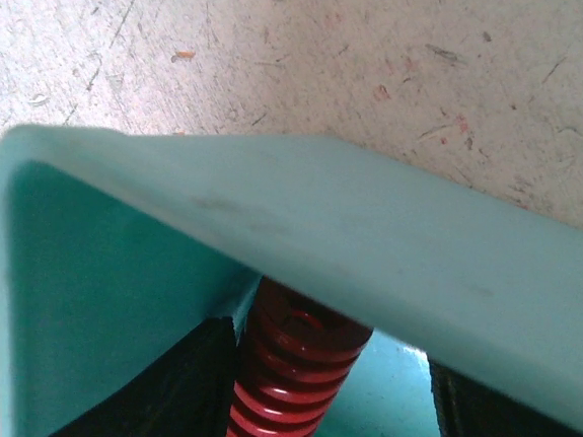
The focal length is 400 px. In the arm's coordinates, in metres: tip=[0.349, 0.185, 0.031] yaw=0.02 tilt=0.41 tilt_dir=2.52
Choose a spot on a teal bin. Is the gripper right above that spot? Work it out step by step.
Teal bin: at (138, 237)
Spot straight below the gripper: (325, 331)
Gap right in the image ≈ -0.014 m
Gap up in the image ≈ 0.035 m
Image right, in the arm's axes = (cos(yaw), sin(yaw)) = (cos(0.02), sin(0.02)) = (1.000, 0.020)
Image up, in the arm's axes = (-sin(yaw), cos(yaw)) = (-0.020, 1.000)
Move = gap right · image right + gap up · image up = -0.014 · (1.000, 0.020) + 0.035 · (-0.020, 1.000) = (-0.015, 0.035) m
Goal = tip + move = (0.349, 0.185) + (-0.015, 0.035) = (0.334, 0.220) m
Length of the move = √((-0.015)² + 0.035²) = 0.038 m
Lined up (within 0.02 m)? 0.038 ≥ 0.02, so no
